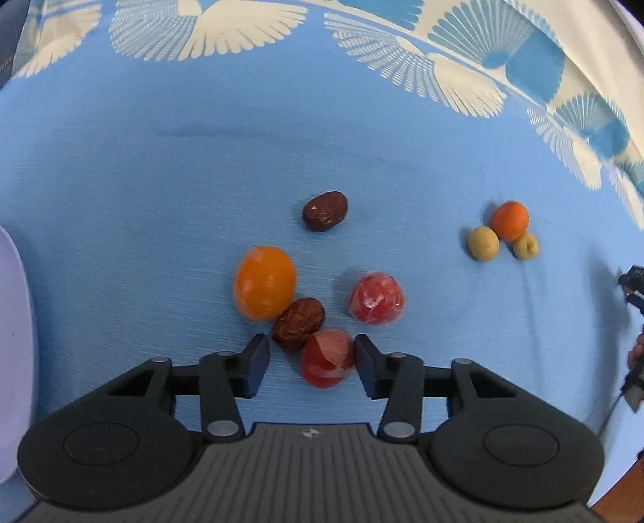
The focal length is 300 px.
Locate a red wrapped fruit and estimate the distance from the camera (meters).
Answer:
(326, 358), 0.139 meters

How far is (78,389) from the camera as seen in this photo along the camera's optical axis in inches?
5.06

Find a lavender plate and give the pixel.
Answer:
[12,362]

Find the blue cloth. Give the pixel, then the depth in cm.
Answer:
(161, 201), 18.1 cm

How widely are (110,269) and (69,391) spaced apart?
0.278ft

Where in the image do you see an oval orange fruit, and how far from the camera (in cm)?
[265, 282], 15.3 cm

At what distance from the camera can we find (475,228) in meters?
0.225

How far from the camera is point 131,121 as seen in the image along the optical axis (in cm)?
19.8

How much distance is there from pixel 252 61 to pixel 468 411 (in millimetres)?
320

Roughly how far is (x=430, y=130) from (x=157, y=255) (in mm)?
263

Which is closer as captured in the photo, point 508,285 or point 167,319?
point 167,319

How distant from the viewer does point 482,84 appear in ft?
1.050

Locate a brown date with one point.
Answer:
(299, 322)

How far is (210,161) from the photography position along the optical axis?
0.198 metres

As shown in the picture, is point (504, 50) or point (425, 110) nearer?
point (425, 110)

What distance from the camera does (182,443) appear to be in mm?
52

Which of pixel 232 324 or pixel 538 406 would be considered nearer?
pixel 538 406

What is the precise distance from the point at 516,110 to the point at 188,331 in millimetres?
486

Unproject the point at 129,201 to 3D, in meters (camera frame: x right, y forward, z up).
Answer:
(-0.128, 0.177, 0.047)

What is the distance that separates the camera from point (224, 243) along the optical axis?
18.1 centimetres

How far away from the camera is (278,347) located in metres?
0.166

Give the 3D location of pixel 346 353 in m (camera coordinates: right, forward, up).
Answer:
(0.017, 0.142, -0.042)
